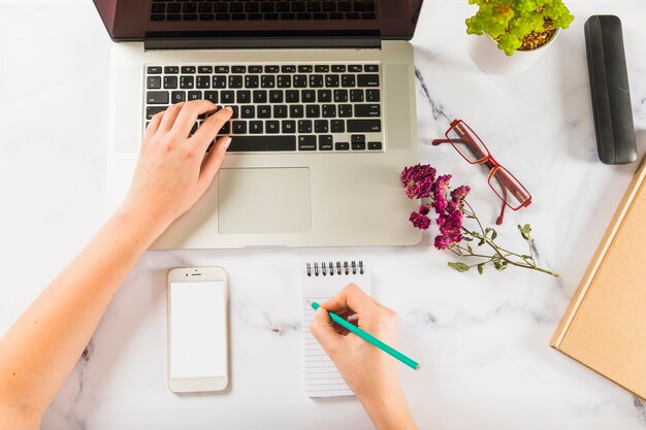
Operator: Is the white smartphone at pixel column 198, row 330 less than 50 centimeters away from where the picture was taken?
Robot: No.
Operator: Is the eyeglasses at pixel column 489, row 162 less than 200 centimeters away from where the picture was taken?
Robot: Yes.
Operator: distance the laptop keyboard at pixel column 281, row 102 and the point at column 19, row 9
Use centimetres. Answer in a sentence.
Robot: They're about 32.7 centimeters apart.
